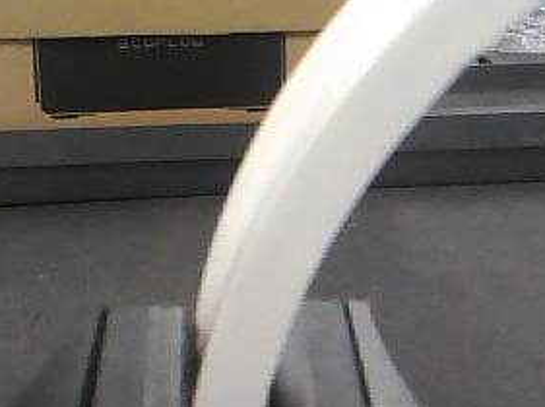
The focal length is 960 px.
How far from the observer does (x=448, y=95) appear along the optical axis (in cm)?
116.8

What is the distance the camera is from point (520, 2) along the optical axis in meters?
0.079

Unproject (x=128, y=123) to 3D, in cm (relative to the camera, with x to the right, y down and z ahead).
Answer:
(-14.2, -7.9, 93.6)

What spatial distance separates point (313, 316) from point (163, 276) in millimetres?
728

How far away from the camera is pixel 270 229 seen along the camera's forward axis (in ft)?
0.269

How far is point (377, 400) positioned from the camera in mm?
90

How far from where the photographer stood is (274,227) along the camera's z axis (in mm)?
82

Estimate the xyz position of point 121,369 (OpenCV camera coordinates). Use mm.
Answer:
(-14, 15, 91)

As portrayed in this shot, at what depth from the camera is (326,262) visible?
84.8 cm

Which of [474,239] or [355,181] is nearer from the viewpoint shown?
[355,181]

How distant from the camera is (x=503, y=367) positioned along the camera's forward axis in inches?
28.26

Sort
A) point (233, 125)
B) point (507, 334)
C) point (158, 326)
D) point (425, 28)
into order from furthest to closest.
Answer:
point (233, 125), point (507, 334), point (158, 326), point (425, 28)

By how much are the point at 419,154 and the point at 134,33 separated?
1.022 feet

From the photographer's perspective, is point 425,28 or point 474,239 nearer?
point 425,28

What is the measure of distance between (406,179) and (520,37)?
0.724 metres

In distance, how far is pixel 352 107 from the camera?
7.9cm

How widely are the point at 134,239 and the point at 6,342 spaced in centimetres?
18.4

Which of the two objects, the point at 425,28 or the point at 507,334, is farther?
the point at 507,334

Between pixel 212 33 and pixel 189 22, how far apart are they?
1.01 inches

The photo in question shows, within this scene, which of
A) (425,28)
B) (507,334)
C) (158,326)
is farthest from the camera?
(507,334)

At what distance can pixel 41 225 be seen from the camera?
35.51 inches

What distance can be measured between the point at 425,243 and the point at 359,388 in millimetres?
805

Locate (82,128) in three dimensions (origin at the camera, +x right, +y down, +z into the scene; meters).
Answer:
(-0.183, -0.071, 0.908)
